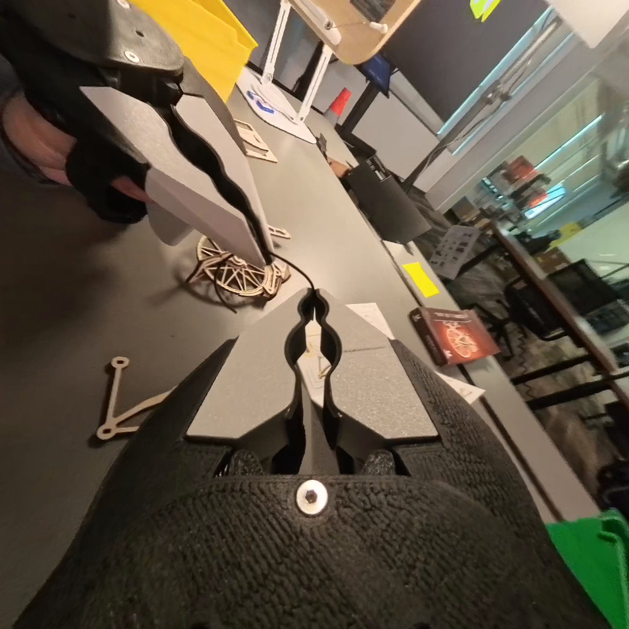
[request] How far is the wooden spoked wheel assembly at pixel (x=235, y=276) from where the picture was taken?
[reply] 9.0 inches
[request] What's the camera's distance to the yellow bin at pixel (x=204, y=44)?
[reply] 12.7 inches
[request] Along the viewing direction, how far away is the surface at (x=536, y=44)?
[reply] 21.1 inches
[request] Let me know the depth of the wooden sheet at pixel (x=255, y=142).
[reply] 16.4 inches
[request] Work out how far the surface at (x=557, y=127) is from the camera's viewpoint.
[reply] 173.8 inches
